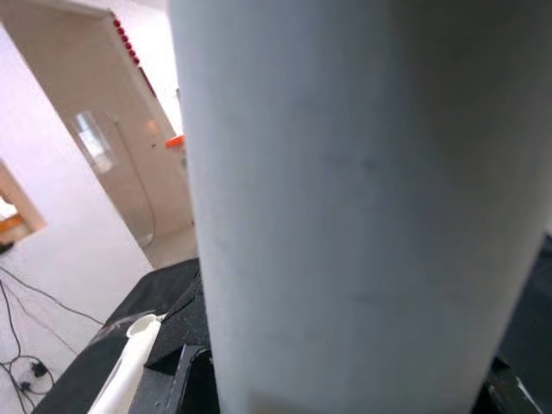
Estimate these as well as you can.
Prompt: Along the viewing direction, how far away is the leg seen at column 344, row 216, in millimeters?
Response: 43 millimeters.

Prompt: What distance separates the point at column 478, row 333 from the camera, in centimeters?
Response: 5.3 centimeters.

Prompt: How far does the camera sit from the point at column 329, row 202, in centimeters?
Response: 4.3 centimeters.

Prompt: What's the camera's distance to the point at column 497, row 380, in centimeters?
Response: 6.2 centimeters.

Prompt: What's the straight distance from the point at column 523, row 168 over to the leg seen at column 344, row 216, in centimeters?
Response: 2.2 centimeters.

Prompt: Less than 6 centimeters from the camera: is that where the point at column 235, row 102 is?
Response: Yep.

